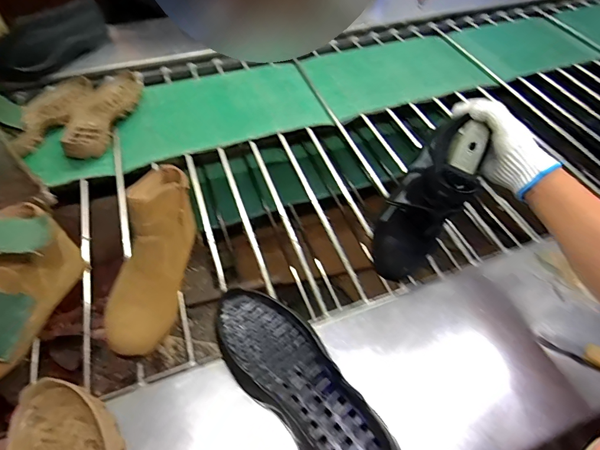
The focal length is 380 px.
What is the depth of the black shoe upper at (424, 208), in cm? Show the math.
Edges: (482, 122), (377, 273)
True size ≈ 27.1 cm
Apparent size = √((482 − 377)² + (273 − 122)²) = 184 px
Depth = focal length × true size ÷ apparent size = 380 × 27.1 ÷ 184 = 56.0 cm
